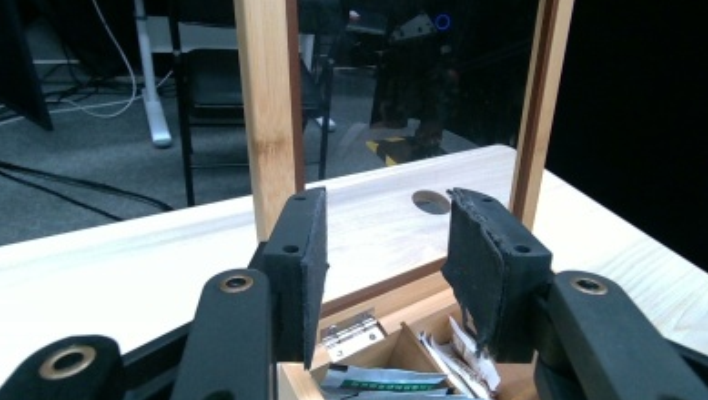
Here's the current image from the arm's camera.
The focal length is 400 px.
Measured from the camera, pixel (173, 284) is 13 inches away.
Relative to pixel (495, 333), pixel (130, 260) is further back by 10 inches.
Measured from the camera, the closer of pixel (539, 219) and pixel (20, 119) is pixel (539, 219).
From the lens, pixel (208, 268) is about 14 inches away.
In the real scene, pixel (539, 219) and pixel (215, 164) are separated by 51 inches, point to point.
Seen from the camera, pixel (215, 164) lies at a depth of 61 inches.
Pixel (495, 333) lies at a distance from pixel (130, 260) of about 14 inches.
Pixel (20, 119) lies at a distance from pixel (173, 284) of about 68 inches.
